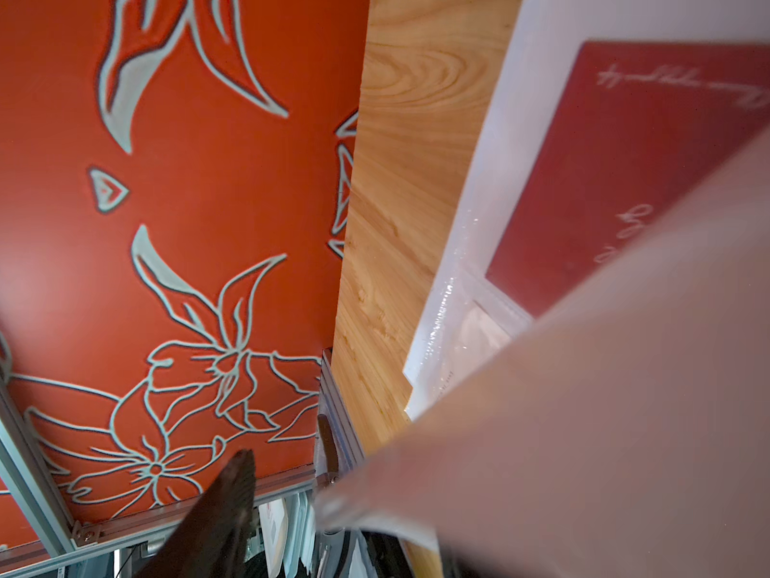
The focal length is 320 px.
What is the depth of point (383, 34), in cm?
27.8
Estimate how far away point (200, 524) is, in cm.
6.8
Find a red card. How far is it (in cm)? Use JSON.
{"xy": [660, 109], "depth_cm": 9.7}
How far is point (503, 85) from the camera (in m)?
0.162
